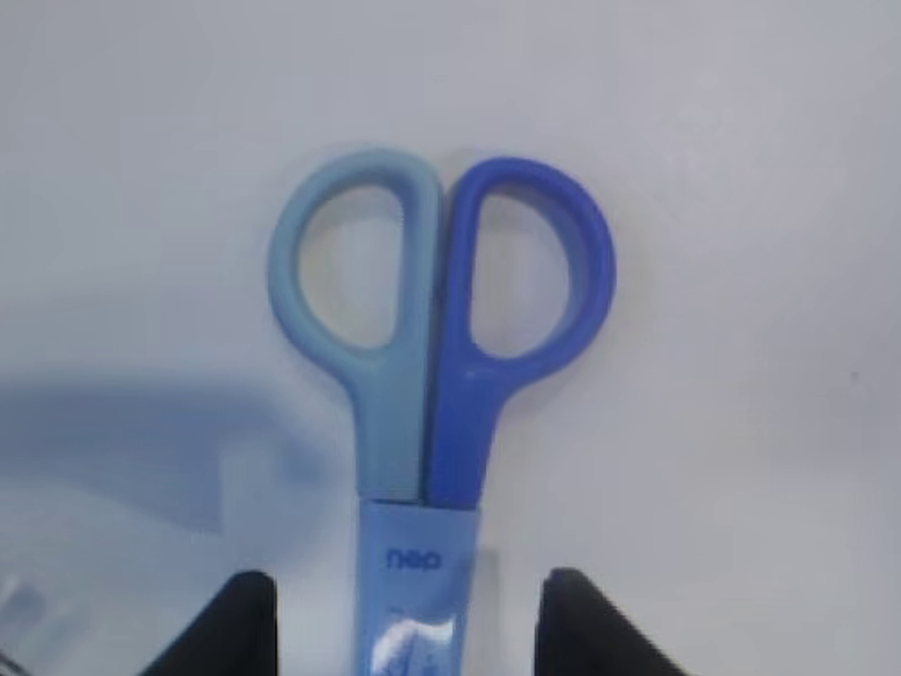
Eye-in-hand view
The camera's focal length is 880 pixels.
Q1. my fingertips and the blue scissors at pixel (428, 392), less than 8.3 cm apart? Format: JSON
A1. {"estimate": true}

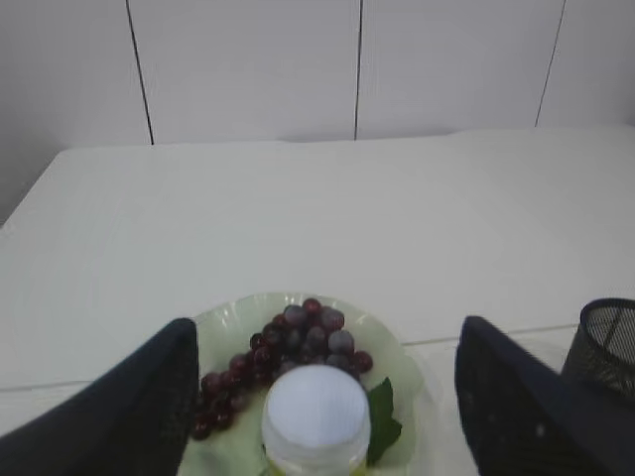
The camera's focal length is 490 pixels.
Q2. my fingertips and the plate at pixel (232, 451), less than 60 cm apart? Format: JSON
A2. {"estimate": true}

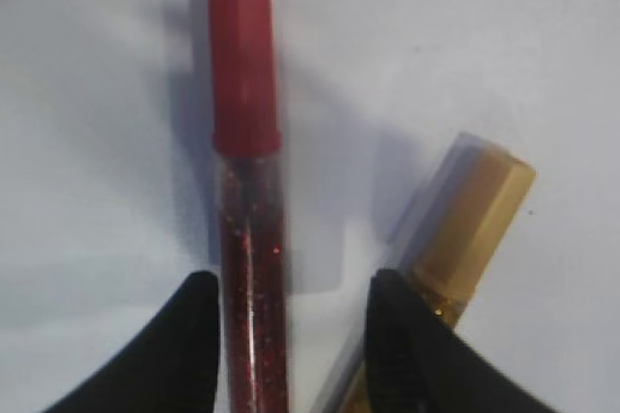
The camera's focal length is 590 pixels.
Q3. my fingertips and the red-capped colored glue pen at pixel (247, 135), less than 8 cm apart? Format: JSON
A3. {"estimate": true}

